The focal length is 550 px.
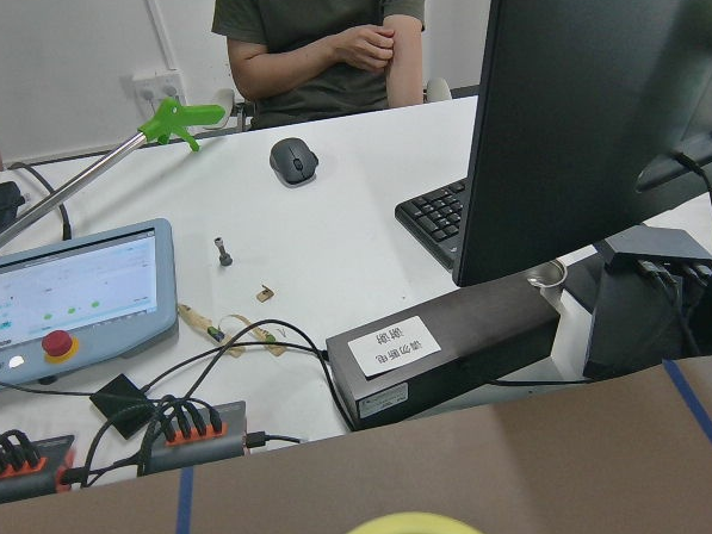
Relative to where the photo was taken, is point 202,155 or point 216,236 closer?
point 216,236

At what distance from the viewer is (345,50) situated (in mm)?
1155

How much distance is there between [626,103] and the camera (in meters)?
0.409

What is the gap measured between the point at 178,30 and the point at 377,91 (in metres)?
1.100

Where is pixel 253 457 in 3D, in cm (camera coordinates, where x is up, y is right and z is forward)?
(-14.8, -8.0, 43.2)

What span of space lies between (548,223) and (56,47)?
2099mm

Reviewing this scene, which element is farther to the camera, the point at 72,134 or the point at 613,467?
the point at 72,134

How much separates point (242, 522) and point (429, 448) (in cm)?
14.7

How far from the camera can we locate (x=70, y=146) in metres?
2.253

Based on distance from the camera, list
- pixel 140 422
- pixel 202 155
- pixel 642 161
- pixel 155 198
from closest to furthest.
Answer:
1. pixel 642 161
2. pixel 140 422
3. pixel 155 198
4. pixel 202 155

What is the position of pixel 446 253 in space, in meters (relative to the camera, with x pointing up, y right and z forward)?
(0.018, 0.116, 0.704)

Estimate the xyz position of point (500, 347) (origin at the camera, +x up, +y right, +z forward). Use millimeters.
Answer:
(-79, 142, 541)

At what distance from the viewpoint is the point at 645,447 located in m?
0.409

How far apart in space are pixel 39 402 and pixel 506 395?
503 mm

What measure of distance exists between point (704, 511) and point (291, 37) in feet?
3.707

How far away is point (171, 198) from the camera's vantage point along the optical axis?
87.0cm

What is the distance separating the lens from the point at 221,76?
84.62 inches

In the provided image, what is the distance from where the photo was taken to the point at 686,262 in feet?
2.058

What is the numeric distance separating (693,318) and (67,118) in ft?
7.466

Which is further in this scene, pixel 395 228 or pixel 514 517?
pixel 395 228

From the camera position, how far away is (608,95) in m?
0.395

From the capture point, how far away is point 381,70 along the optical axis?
1.191 m

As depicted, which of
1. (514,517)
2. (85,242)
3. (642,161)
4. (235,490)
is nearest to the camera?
(514,517)
